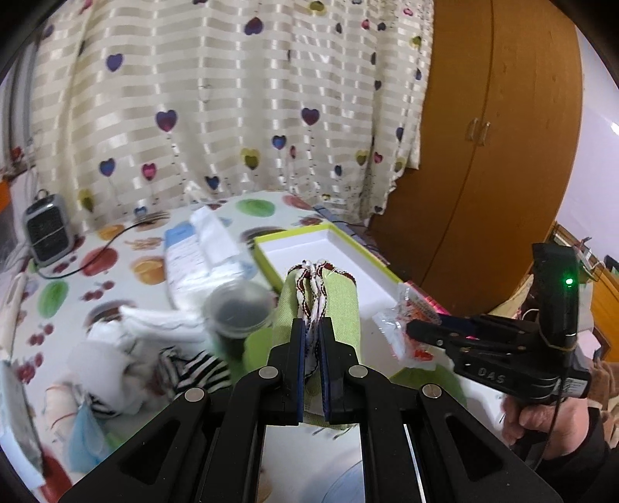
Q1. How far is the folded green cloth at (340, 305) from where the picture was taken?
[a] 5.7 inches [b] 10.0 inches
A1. a

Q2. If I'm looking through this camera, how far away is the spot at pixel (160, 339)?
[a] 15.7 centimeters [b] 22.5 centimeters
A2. b

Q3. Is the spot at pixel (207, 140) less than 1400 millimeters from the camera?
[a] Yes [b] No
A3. a

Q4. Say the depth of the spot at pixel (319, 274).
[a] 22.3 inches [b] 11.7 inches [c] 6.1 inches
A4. c

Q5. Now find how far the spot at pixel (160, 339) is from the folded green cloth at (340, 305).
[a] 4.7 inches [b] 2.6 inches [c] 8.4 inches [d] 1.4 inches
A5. c

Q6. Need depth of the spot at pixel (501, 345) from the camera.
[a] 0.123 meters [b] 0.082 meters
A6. a

